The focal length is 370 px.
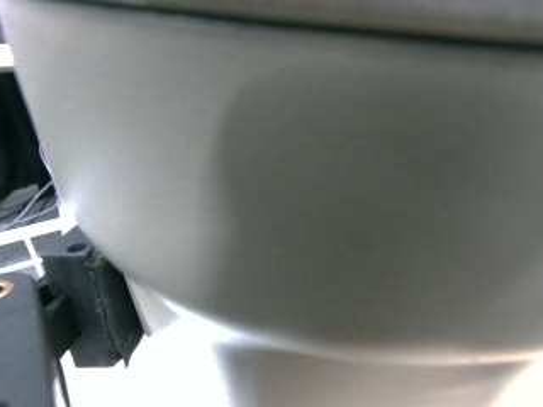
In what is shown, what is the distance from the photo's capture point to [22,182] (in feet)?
5.960

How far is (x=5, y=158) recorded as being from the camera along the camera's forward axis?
173.5cm

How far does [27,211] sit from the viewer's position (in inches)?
67.28

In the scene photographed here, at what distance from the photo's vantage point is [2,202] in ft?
5.804

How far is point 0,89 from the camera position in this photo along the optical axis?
5.345ft

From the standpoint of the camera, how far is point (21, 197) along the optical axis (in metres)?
1.796

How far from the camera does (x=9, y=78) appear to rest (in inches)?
63.61
